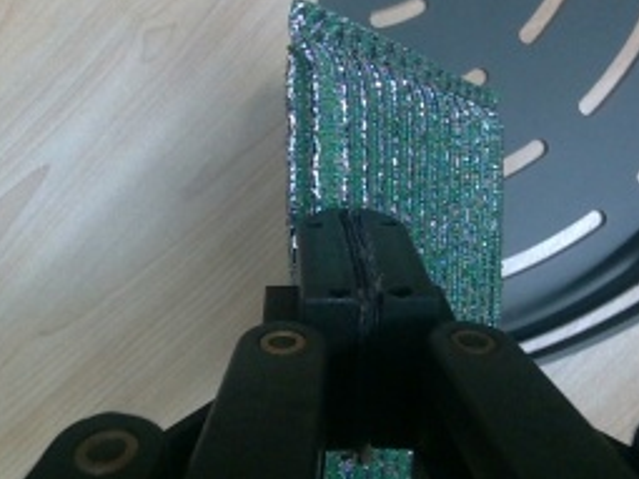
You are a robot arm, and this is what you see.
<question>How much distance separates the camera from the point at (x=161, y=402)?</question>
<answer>24.1 cm from the camera.</answer>
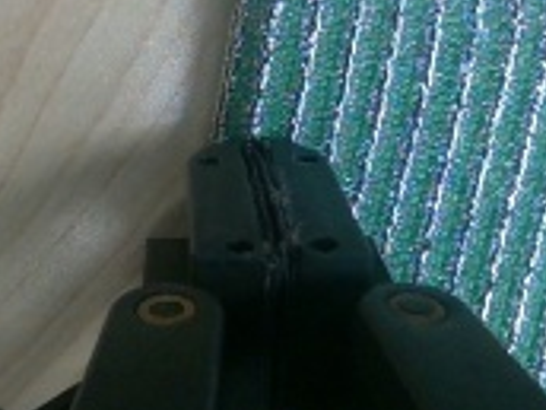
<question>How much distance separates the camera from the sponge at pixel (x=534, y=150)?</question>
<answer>11.6 cm from the camera.</answer>
